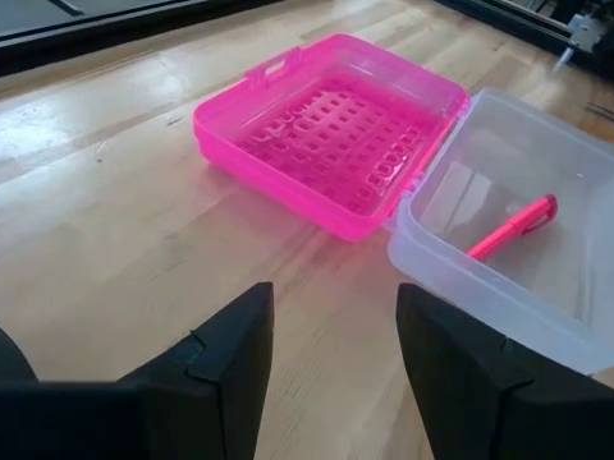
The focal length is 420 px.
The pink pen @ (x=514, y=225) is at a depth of 26.3 cm.
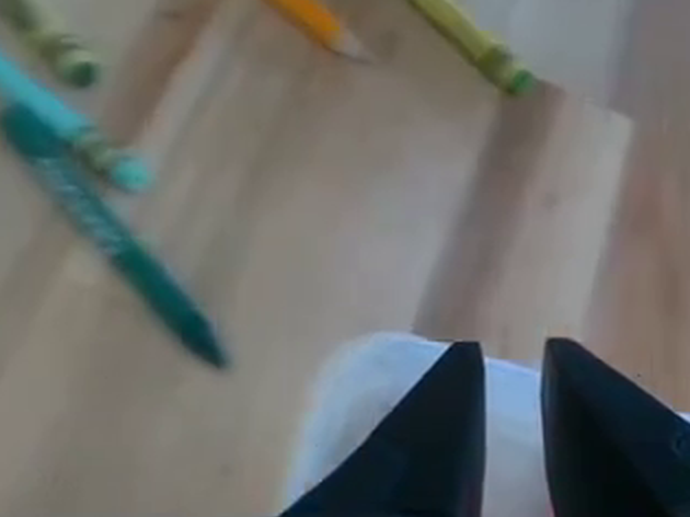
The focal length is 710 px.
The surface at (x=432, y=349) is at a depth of 18.5 cm.
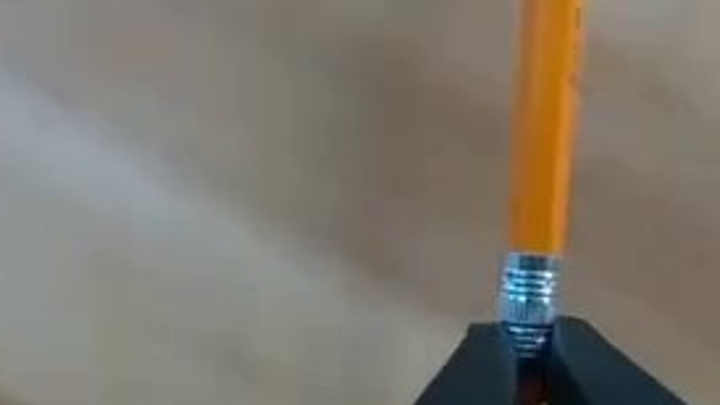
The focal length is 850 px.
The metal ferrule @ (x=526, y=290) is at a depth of 10.1 cm.
